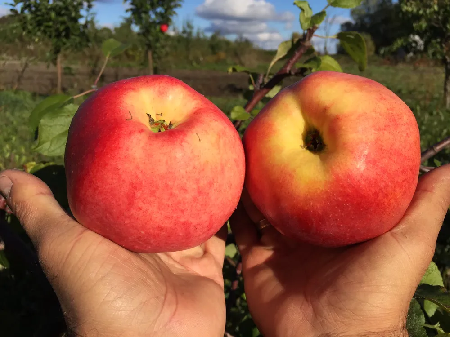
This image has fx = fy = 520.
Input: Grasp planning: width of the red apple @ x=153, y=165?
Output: In reality, the red apple @ x=153, y=165 is 0.097 m wide.
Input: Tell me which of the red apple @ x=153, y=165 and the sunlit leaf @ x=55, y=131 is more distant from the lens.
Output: Of the red apple @ x=153, y=165 and the sunlit leaf @ x=55, y=131, the more distant from the viewpoint is the sunlit leaf.
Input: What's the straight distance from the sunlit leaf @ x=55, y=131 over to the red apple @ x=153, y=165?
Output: The estimated distance from the red apple @ x=153, y=165 to the sunlit leaf @ x=55, y=131 is 0.111 m.
